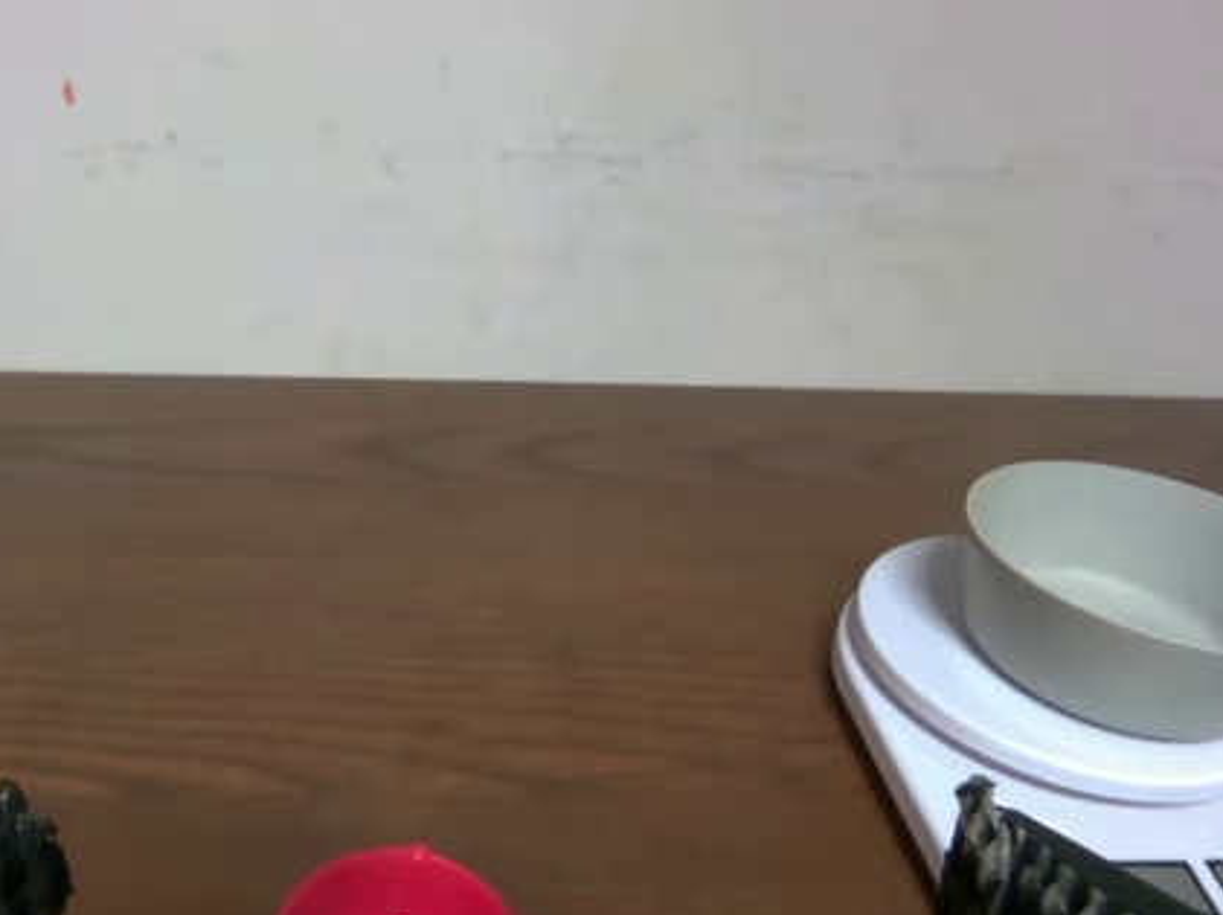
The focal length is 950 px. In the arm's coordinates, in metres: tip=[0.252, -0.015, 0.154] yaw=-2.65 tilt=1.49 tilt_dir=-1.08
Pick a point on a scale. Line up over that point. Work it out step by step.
Scale: at (939, 675)
Where the gripper would land: below the picture
Gap right in the picture ≈ 0.153 m
Gap up in the picture ≈ 0.188 m
Picture right, in the arm's axes = (cos(yaw), sin(yaw)) = (cos(-2.65), sin(-2.65)) = (-0.882, -0.472)
Picture up, in the arm's axes = (-sin(yaw), cos(yaw)) = (0.472, -0.882)
Move = gap right × picture right + gap up × picture up = 0.153 × (-0.882, -0.472) + 0.188 × (0.472, -0.882) = (-0.046, -0.238) m
New position = tip + move = (0.252, -0.015) + (-0.046, -0.238) = (0.206, -0.253) m
Distance to move = √((-0.046)² + (-0.238)²) = 0.242 m
Already lined up (within 0.02 m)? 0.242 ≥ 0.02, so no
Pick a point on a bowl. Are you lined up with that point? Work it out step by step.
Bowl: at (1160, 599)
Where the gripper would land: below the picture
Gap right in the picture ≈ 0.253 m
Gap up in the picture ≈ 0.230 m
Picture right, in the arm's axes = (cos(yaw), sin(yaw)) = (cos(-2.65), sin(-2.65)) = (-0.882, -0.472)
Picture up, in the arm's axes = (-sin(yaw), cos(yaw)) = (0.472, -0.882)
Move = gap right × picture right + gap up × picture up = 0.253 × (-0.882, -0.472) + 0.230 × (0.472, -0.882) = (-0.115, -0.322) m
New position = tip + move = (0.252, -0.015) + (-0.115, -0.322) = (0.137, -0.337) m
Distance to move = √((-0.115)² + (-0.322)²) = 0.342 m
Lined up (within 0.02 m)? 0.342 ≥ 0.02, so no
